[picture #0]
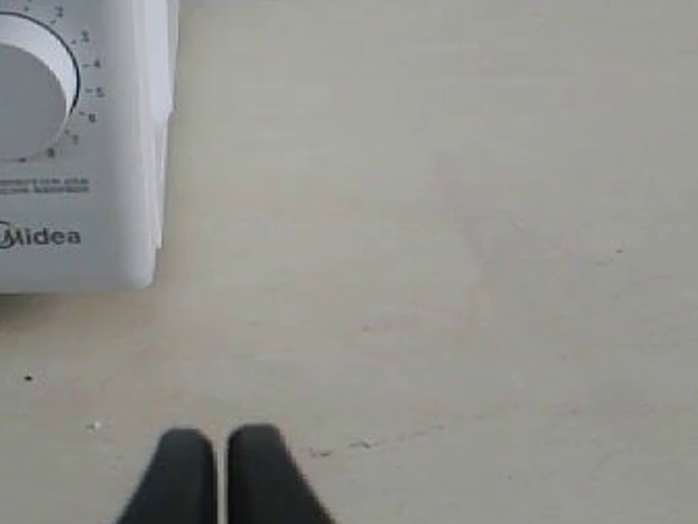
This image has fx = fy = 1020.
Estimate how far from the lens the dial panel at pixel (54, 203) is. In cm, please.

about 35.4 cm

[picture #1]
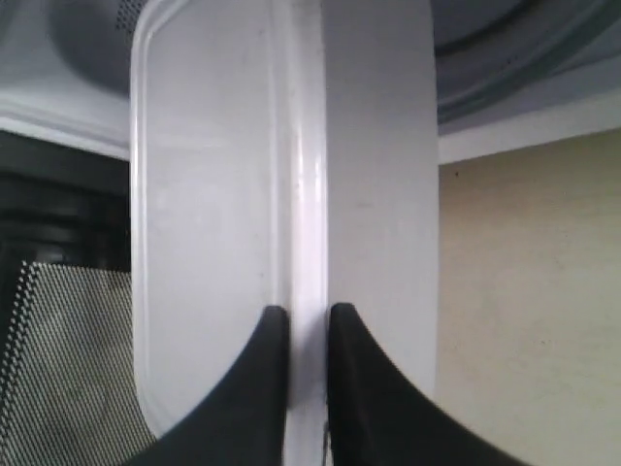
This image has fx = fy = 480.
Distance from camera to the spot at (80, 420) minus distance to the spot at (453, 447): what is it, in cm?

about 20.6 cm

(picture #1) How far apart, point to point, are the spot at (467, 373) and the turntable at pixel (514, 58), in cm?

about 15.1 cm

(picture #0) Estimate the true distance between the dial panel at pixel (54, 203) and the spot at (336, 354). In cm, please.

about 12.1 cm

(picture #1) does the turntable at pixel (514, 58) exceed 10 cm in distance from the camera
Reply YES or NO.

YES

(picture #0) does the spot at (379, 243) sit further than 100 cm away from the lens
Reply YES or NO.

NO

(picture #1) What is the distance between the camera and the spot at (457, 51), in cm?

about 21.2 cm

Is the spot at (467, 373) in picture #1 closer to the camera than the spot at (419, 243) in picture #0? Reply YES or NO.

YES

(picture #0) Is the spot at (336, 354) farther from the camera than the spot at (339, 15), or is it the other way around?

the spot at (339, 15)

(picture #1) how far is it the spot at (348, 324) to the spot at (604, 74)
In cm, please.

about 12.8 cm

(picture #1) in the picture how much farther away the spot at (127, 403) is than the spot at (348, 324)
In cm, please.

about 18.1 cm

